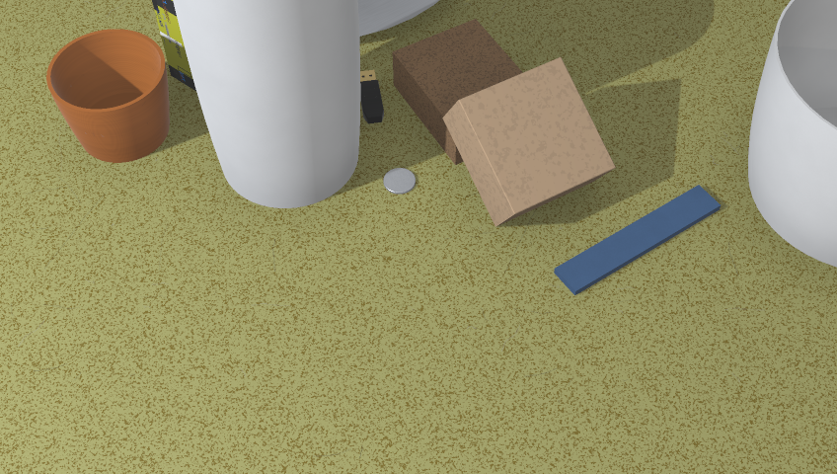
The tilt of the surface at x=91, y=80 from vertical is 8 deg.
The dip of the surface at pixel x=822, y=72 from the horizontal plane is 82 deg.
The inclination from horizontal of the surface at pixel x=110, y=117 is 86 deg.
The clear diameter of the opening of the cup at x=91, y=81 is 7 cm.
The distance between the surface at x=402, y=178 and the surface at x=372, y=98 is 7 cm.
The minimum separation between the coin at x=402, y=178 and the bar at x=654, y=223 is 11 cm.
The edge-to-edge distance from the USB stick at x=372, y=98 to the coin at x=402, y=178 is 4 cm.
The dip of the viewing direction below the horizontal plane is 53 deg.
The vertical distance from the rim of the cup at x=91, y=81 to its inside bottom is 5 cm.
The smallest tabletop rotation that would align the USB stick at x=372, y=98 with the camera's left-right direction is 81 deg.
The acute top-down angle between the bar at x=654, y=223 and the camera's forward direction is 57 deg.
